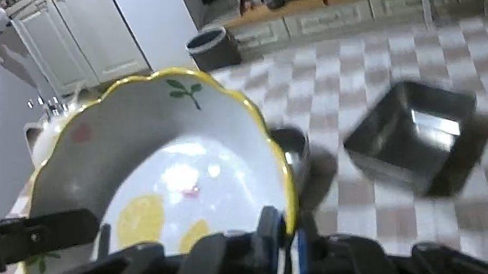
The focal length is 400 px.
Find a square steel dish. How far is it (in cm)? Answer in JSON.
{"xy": [418, 137], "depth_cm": 44.6}
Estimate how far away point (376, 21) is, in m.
2.061
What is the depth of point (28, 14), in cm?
224.9
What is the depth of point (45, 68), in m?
2.521
